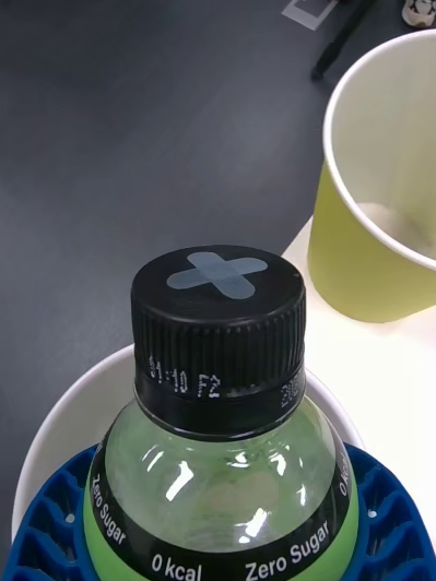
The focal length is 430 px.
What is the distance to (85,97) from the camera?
1564 mm

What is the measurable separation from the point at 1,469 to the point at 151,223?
846 millimetres

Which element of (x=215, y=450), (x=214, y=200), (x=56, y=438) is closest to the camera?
(x=215, y=450)

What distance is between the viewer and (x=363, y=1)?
4.575 feet

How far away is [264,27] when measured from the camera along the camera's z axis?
166.8cm

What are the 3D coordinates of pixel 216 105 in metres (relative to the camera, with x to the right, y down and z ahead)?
(-0.004, -0.659, 1.553)

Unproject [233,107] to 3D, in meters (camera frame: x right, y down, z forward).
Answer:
(0.055, -0.651, 1.550)

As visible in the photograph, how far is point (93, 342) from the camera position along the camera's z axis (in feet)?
4.234

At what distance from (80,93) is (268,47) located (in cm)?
71.7

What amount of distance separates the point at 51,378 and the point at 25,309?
233 mm

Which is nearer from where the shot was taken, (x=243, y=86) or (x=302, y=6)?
(x=243, y=86)

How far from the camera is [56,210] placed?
1.425m

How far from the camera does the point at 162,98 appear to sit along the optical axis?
1.562 metres

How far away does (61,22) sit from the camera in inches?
65.86

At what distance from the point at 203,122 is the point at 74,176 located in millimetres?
483

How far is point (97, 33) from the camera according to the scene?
5.429 feet

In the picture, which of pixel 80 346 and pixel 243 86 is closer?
pixel 80 346
